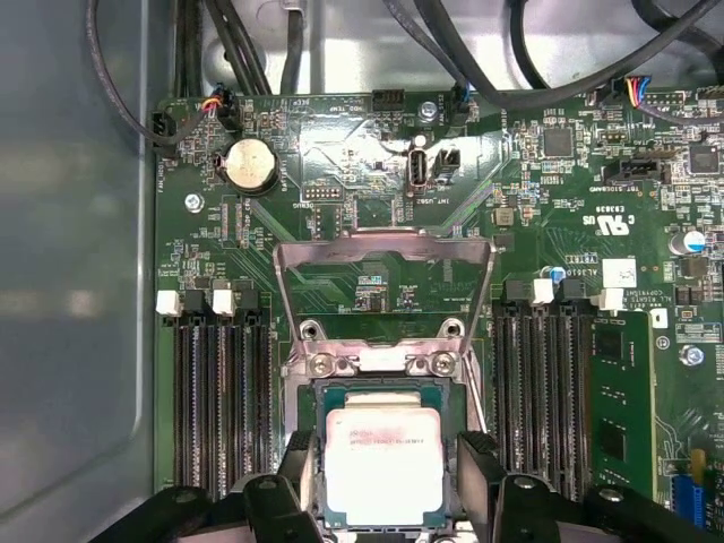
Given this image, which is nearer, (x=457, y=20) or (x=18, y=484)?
(x=18, y=484)

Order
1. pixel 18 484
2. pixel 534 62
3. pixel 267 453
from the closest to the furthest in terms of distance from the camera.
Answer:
pixel 18 484 < pixel 267 453 < pixel 534 62

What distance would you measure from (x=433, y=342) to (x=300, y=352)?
0.170 ft

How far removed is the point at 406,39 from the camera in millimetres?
196

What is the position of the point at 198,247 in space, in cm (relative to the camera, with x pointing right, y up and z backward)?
(-6.4, 1.2, -17.9)

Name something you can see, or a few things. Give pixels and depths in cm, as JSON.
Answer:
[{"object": "cpu cover", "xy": [385, 240], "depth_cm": 17.7}, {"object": "coin battery", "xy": [251, 166], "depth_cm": 17.5}]

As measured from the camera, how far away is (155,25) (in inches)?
7.31

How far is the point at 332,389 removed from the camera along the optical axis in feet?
0.557

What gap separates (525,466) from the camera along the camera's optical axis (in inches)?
6.72

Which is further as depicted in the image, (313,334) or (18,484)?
(313,334)

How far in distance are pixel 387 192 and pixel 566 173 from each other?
0.236 ft

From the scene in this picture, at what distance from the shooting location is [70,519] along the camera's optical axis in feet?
0.432

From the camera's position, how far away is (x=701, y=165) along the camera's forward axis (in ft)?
0.579

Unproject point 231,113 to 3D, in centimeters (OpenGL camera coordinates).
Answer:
(-4.9, 6.3, -17.2)

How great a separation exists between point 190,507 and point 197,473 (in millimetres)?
81

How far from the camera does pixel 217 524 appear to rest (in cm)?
9.9

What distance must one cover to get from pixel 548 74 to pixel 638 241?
8.1cm

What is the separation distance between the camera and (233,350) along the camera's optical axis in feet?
0.573
